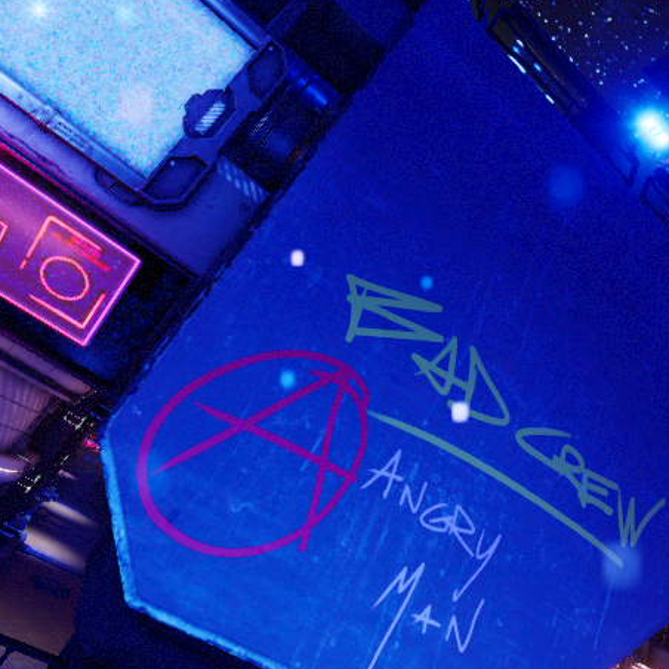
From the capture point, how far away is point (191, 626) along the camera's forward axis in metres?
3.07

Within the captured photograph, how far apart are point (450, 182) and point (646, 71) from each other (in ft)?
27.1

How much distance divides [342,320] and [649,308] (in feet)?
13.4

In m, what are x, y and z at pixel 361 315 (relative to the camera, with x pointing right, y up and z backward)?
(0.24, 0.16, -3.88)

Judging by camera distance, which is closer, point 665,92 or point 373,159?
point 373,159

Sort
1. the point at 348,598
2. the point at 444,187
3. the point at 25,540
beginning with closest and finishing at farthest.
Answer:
the point at 348,598 → the point at 444,187 → the point at 25,540

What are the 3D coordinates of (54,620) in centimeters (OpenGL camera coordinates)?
(-1193, -1225, -2153)

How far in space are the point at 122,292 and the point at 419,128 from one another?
9.98 ft

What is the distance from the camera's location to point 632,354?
205 inches

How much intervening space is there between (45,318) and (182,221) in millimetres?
1454

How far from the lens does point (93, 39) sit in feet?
10.9

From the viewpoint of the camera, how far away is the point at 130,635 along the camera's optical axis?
216 inches

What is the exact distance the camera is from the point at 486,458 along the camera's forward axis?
13.7ft

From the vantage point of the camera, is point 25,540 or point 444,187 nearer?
point 444,187

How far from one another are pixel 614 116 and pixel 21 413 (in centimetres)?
2452

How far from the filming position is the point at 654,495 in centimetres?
498

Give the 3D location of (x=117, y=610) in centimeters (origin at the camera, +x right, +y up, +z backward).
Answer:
(-236, -303, -547)

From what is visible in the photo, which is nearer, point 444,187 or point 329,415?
point 329,415

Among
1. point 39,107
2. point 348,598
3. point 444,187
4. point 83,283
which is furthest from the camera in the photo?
point 444,187

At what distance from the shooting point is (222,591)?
10.4 feet

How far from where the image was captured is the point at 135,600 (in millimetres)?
2980

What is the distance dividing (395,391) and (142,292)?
7.18ft

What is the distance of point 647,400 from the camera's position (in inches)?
204
